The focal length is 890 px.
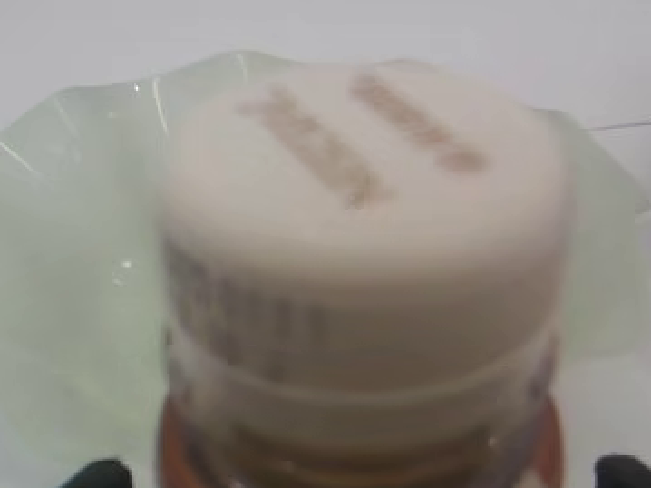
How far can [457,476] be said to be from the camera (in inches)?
2.62

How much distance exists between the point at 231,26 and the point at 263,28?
2.0 centimetres

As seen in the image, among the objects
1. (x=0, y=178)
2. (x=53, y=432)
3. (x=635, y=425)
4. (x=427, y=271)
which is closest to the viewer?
(x=427, y=271)

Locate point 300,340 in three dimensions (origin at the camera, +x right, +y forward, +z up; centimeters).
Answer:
(-0.2, 6.0, -0.7)

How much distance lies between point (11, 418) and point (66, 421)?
1.8cm

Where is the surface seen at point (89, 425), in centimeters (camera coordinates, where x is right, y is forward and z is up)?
(-6.1, 23.3, -4.7)

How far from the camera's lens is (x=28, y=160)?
0.997 feet

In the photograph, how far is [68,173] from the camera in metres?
0.31

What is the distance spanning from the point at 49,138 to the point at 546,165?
27.2 centimetres

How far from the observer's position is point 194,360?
6.9 centimetres

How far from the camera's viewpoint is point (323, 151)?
0.220ft

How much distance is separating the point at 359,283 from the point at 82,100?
0.946ft

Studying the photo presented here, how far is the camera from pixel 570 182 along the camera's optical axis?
0.970ft

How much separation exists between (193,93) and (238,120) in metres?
0.28

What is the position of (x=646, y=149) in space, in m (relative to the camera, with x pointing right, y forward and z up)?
(0.149, 0.415, 0.044)

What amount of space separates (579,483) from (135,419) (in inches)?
5.07

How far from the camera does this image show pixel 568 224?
0.29 metres

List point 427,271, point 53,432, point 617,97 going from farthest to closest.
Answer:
point 617,97 > point 53,432 > point 427,271

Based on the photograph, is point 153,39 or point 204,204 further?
point 153,39

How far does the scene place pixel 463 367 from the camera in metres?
0.06

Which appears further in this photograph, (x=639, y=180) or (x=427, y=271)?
(x=639, y=180)

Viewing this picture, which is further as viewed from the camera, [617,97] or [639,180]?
[617,97]

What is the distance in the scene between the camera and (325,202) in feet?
0.20
